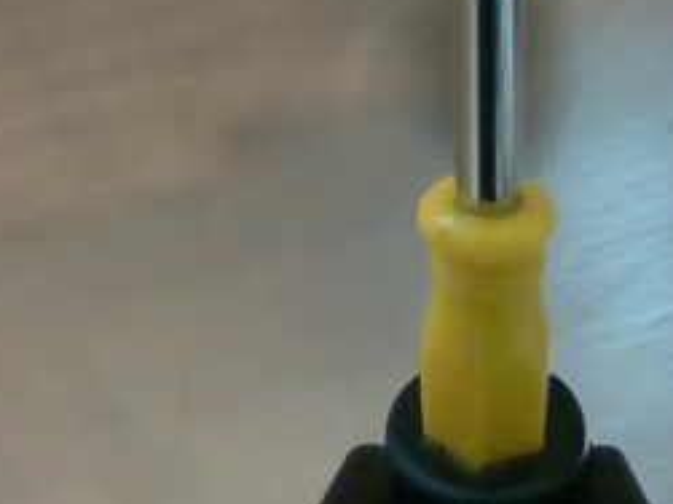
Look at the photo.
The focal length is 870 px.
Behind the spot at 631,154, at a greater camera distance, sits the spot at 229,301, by 4.6 cm.
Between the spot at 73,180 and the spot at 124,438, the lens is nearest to the spot at 73,180.
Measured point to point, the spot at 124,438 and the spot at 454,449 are 18.2 cm apart.
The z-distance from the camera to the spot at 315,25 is 17.7 cm.
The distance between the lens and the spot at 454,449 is 8.1 cm.
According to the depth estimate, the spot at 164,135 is 19.9 cm from the camera.
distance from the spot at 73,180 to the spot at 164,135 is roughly 2.7 cm
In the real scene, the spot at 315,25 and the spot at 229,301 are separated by 7.3 cm, point to point.
